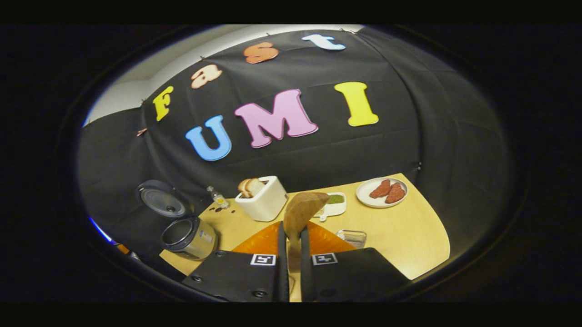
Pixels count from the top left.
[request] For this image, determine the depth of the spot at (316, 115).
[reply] Looks like 55.2cm.
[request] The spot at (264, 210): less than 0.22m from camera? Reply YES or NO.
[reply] NO.
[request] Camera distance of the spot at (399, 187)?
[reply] Approximately 40.1cm.
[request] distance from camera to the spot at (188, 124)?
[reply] Roughly 61.7cm from the viewpoint.
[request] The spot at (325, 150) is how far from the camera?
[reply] That's 63.5cm.
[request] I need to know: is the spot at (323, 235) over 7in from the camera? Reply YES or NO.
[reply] NO.
